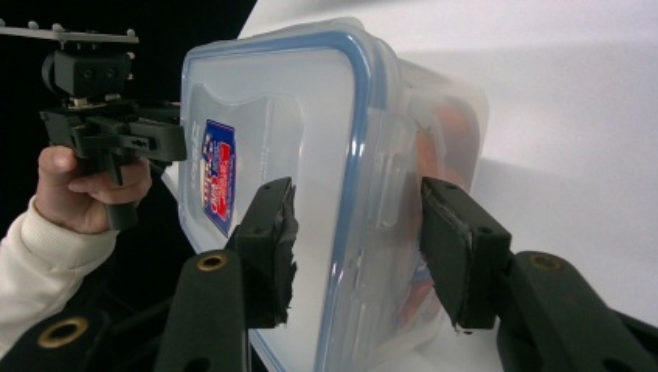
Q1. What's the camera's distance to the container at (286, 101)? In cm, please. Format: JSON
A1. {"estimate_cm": 13.6}

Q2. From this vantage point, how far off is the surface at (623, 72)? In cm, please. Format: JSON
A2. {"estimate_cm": 13.7}

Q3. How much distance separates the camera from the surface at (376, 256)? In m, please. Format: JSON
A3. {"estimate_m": 0.094}

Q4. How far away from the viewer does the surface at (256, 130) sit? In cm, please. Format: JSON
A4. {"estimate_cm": 16.7}

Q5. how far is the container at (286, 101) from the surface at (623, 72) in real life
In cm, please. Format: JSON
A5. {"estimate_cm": 13.8}

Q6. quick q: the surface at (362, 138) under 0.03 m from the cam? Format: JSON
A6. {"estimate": false}

